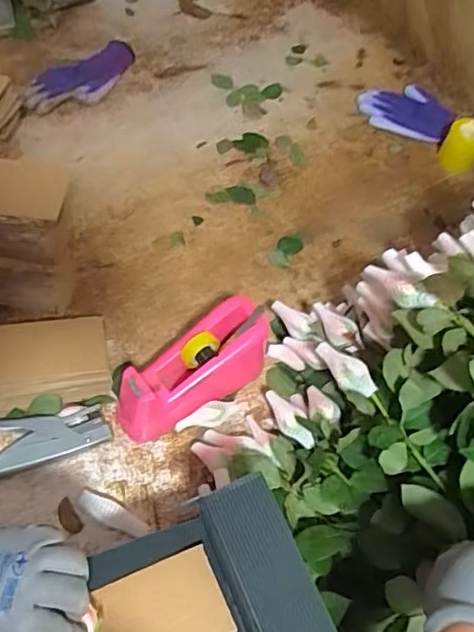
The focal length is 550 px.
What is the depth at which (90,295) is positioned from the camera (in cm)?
76.7

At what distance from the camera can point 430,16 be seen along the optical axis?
1.143 metres

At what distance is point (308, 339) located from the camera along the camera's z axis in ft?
2.350

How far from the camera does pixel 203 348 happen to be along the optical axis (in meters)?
0.652

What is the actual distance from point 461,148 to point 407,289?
0.533 m

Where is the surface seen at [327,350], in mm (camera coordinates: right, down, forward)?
(103, 44, 644)

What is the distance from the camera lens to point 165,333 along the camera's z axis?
75.5 centimetres

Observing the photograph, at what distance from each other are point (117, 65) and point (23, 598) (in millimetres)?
887

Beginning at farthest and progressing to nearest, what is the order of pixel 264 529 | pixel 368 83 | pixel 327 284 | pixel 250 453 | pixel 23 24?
pixel 368 83, pixel 23 24, pixel 327 284, pixel 250 453, pixel 264 529

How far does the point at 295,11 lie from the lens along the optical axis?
3.837 ft

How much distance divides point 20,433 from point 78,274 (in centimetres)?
24.2

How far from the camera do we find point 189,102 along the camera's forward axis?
3.227ft

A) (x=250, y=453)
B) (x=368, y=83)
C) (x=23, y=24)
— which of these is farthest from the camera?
(x=368, y=83)

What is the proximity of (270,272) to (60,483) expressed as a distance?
418 millimetres

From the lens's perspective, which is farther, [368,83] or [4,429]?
[368,83]

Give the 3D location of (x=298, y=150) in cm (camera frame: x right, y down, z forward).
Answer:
(9.9, -27.0, 96.7)

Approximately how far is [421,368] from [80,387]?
390 mm

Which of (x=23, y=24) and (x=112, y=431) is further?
(x=23, y=24)

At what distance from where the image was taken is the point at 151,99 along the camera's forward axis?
985 millimetres

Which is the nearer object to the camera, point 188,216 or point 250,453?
point 250,453

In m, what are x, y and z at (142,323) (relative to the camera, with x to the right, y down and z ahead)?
(-0.134, 0.014, 0.761)

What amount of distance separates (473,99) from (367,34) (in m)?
0.251

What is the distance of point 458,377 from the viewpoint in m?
0.513
